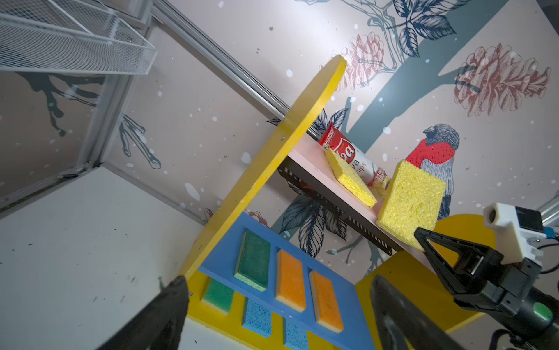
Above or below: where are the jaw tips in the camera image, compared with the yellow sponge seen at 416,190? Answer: The jaw tips appear below the yellow sponge seen at 416,190 in the camera image.
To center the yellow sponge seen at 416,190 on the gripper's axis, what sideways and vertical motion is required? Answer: It's 0.224 m right and 0.079 m down in the gripper's frame.
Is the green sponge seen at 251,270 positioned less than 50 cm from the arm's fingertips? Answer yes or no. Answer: yes
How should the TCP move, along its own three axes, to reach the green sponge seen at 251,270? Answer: The TCP reaches the green sponge seen at 251,270 after a tool-frame translation of 0.051 m left, 0.260 m down and 0.211 m forward.
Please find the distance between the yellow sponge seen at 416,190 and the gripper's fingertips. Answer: 0.312 m in a straight line.
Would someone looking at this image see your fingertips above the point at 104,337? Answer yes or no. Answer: Yes.
